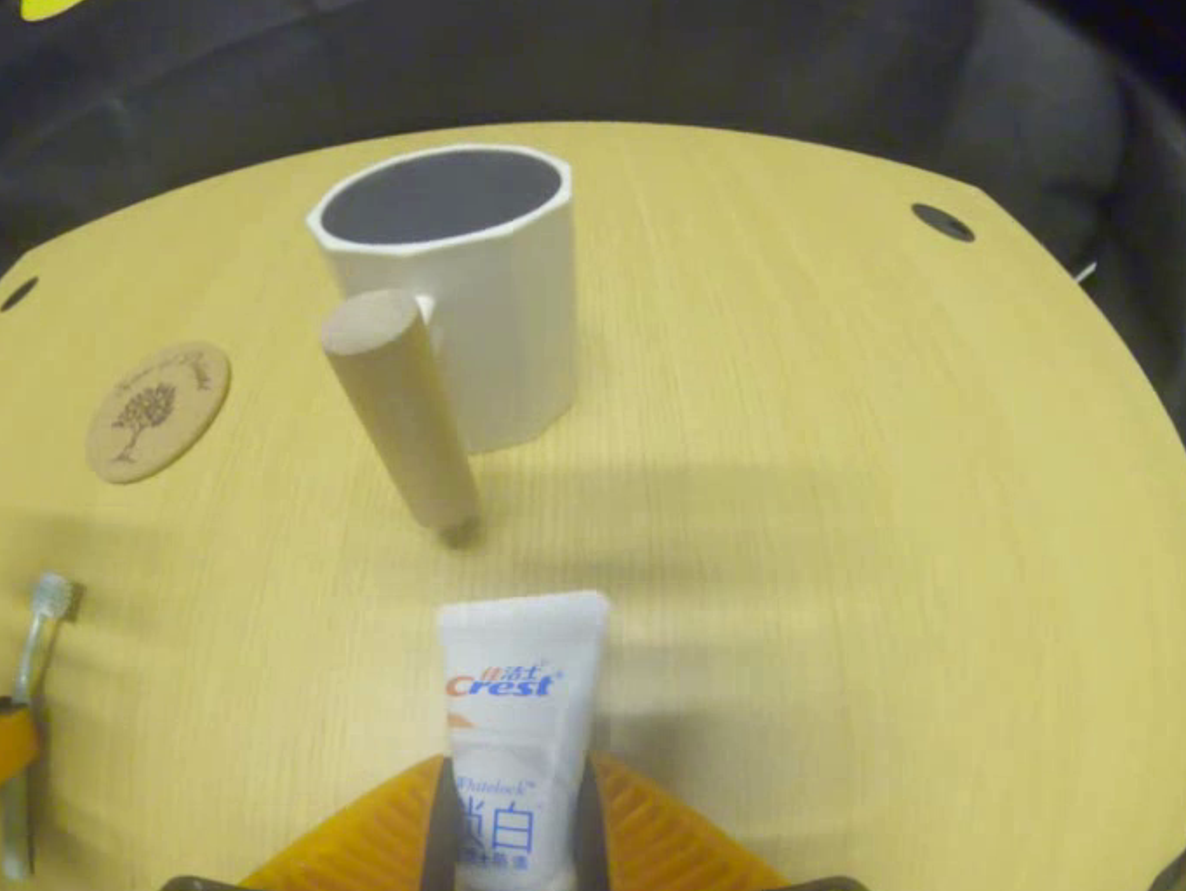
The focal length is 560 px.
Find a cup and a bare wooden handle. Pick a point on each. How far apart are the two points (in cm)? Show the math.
Cup: pixel (461, 298), depth ≈ 13.5 cm
Bare wooden handle: pixel (402, 406), depth ≈ 11.9 cm
Offset across the image ≈ 4.0 cm
Depth offset = 13.5 − 11.9 = 1.6 cm
Total distance = √(offset across the image² + depth offset²) = √(4.0² + 1.6²) = 4.3 cm
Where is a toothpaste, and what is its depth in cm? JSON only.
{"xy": [513, 723], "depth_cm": 12.2}
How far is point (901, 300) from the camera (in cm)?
23.0
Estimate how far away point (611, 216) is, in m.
0.276
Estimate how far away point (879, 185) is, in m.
0.299
